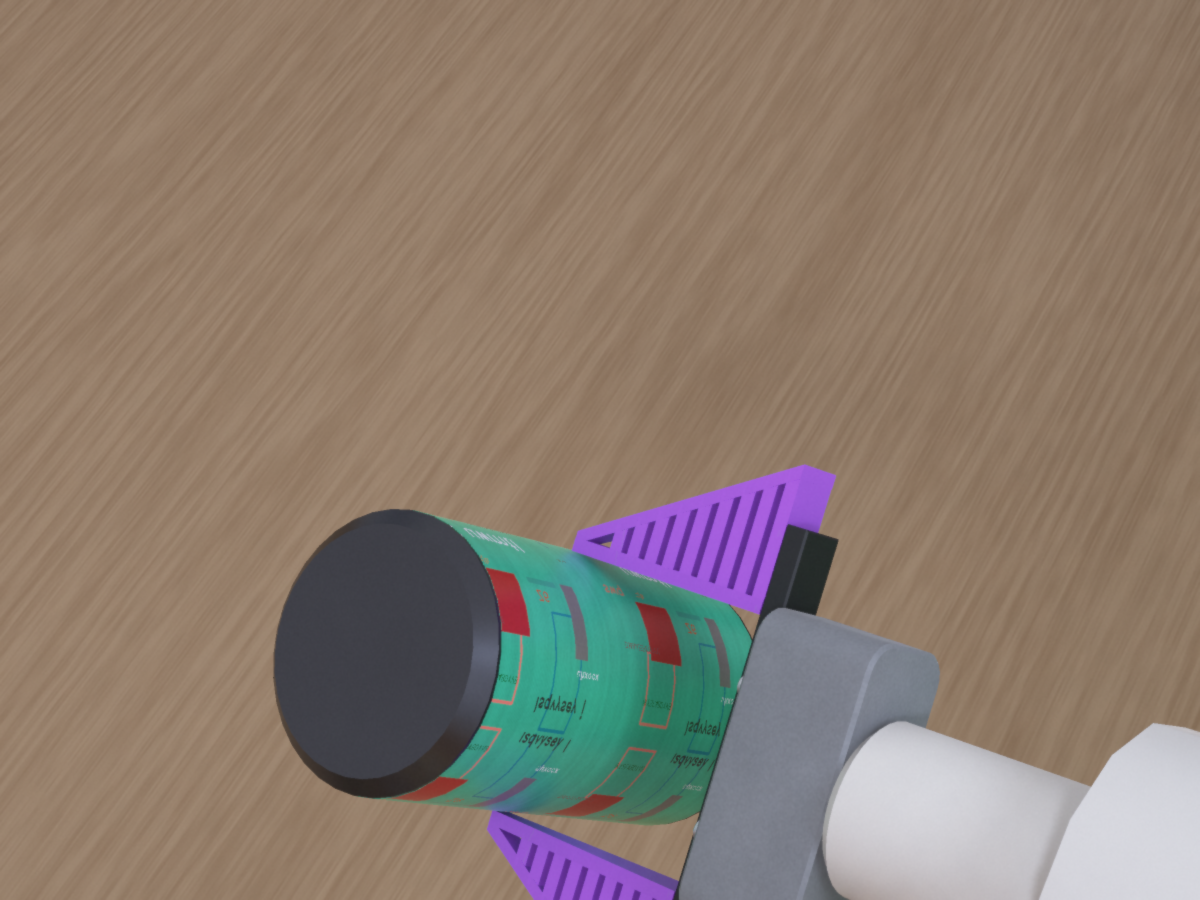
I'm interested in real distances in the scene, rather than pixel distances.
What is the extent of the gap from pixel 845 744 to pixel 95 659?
1.51 meters

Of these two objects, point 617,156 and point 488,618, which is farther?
point 617,156

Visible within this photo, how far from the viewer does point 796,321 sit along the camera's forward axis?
2.17 meters

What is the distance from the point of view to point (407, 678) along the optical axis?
0.55 m

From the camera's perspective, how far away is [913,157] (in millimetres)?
2298

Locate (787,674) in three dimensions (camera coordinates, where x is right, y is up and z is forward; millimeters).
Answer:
(41, -50, 546)

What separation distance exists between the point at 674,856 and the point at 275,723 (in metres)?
0.33

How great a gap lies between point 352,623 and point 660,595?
0.09 meters

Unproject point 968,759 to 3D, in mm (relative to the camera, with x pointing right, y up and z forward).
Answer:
(79, -66, 526)

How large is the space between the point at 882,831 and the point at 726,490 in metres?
0.10

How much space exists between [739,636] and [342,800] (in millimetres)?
1290

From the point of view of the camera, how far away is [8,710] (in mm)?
1944

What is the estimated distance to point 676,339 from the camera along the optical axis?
85.28 inches

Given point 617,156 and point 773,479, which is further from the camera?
point 617,156

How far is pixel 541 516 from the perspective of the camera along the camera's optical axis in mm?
2049

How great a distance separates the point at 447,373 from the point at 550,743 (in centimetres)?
159.4

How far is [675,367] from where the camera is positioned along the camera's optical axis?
2146 millimetres

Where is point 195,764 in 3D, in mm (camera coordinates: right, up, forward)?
(-313, -243, 1908)

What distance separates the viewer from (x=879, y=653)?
1.762ft

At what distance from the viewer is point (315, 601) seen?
1.869 feet
